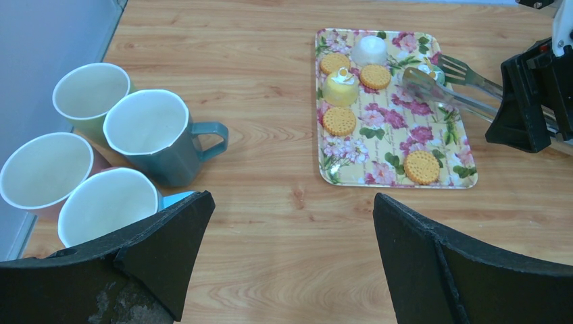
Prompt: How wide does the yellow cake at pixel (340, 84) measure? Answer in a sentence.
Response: To grasp the yellow cake at pixel (340, 84), the gripper must open about 53 mm.

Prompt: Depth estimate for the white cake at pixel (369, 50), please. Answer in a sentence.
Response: The z-distance from the camera to the white cake at pixel (369, 50) is 466 mm.

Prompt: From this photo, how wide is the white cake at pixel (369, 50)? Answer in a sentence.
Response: From the image, the width of the white cake at pixel (369, 50) is estimated at 55 mm.

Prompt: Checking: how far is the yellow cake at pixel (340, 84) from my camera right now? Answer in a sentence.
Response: The camera's distance to the yellow cake at pixel (340, 84) comes out to 425 mm.

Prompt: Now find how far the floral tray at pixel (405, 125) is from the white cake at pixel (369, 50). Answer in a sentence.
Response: Measured in 3D, the distance from the white cake at pixel (369, 50) to the floral tray at pixel (405, 125) is 135 mm.

